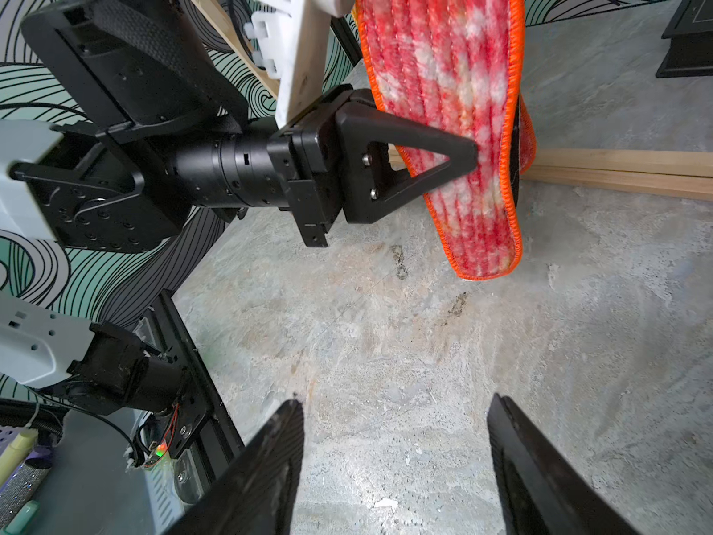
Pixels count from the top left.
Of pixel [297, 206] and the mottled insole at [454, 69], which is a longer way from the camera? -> pixel [297, 206]
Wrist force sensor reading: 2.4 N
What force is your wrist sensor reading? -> My wrist force sensor is reading 2.4 N.
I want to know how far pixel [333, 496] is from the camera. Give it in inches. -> 11.2
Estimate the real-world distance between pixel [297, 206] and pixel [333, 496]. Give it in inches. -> 9.9
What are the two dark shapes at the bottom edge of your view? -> They are the jaws of my own gripper.
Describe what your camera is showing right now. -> A black and white robot arm's gripper is by a red and white mottled, insole-like item with orange edging, above a grey stone-patterned surface, with the dark jaws of my own gripper in the foreground.
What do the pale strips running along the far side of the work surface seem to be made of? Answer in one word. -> Wood
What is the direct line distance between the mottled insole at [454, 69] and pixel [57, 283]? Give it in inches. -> 31.9
